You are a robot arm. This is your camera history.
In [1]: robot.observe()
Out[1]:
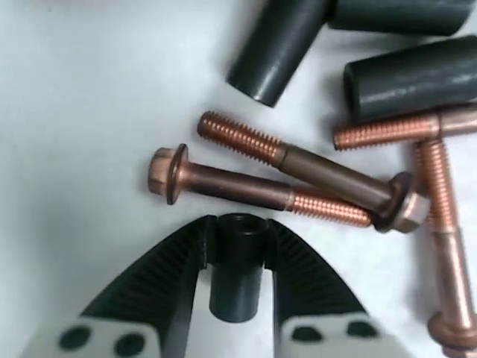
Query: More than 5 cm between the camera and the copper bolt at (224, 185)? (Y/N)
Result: Y
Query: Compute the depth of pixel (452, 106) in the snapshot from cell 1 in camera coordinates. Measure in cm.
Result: Approx. 9.1 cm
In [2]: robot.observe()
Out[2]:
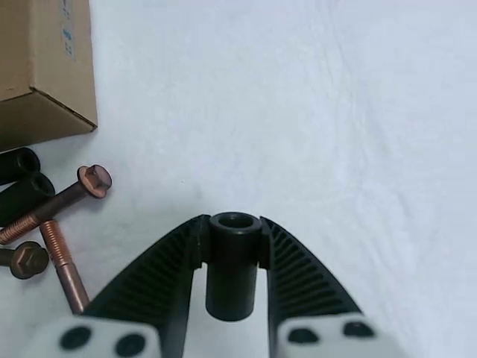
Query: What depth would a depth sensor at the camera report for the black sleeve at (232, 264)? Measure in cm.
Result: Approx. 12.3 cm
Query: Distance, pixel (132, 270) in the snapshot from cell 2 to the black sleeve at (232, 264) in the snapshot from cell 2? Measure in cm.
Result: Approx. 3.8 cm
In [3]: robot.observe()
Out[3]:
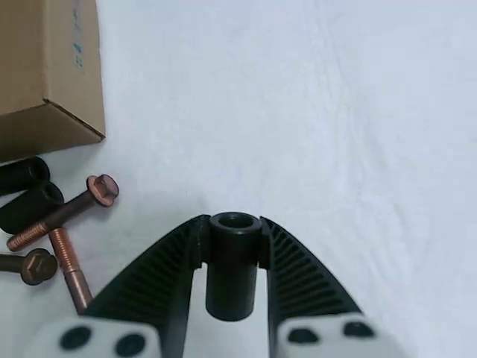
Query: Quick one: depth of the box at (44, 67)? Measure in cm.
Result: Approx. 16.8 cm
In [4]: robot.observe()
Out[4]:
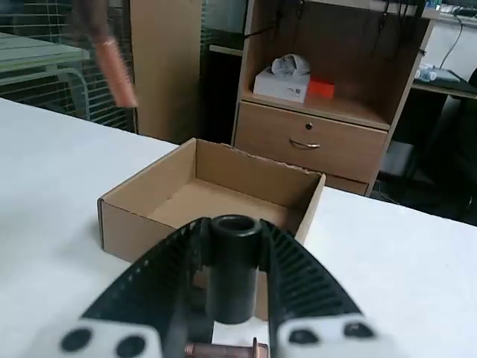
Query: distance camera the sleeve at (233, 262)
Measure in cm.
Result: Approx. 12.1 cm
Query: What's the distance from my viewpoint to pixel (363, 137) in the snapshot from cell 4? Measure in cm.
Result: Approx. 107.4 cm
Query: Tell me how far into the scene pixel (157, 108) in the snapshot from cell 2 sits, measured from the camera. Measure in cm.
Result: Approx. 20.6 cm
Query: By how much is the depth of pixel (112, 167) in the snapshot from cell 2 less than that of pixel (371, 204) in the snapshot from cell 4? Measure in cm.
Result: 20.9 cm
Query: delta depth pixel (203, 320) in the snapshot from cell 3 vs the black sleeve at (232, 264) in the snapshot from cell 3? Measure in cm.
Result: Approx. 6.1 cm
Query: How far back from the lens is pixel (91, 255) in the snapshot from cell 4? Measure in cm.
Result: Approx. 27.5 cm
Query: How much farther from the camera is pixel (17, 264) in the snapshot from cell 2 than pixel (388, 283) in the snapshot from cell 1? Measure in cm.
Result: 6.3 cm
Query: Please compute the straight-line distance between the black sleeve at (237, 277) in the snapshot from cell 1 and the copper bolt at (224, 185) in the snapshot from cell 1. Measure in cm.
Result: Approx. 3.3 cm
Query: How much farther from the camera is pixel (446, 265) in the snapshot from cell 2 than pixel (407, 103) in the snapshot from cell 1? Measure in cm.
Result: 8.1 cm
